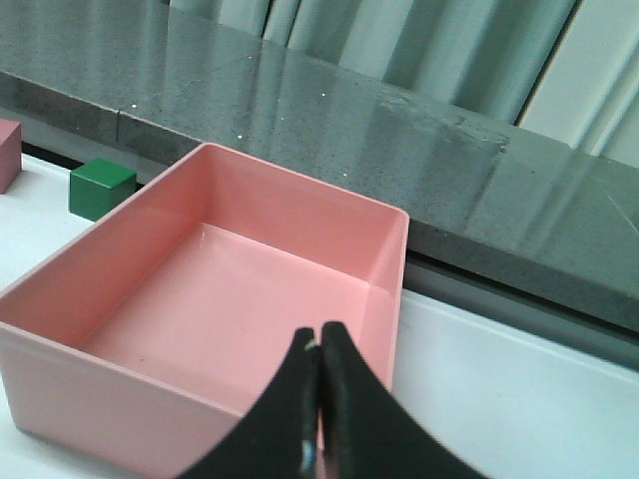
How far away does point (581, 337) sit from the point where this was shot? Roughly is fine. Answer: It's about 56 centimetres away.
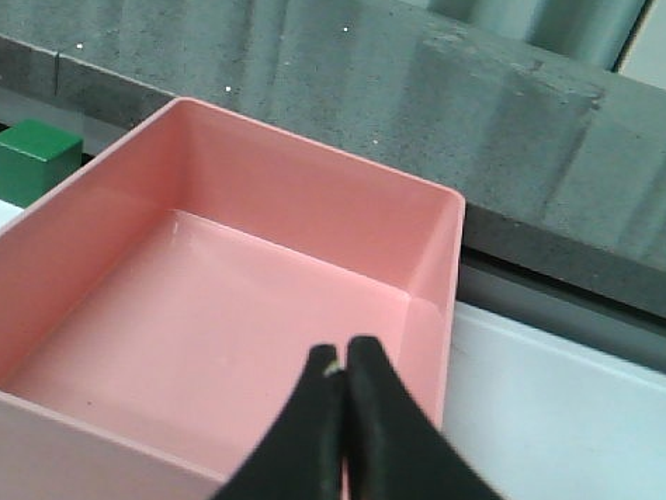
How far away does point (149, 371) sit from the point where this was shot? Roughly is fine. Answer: It's about 43 centimetres away.
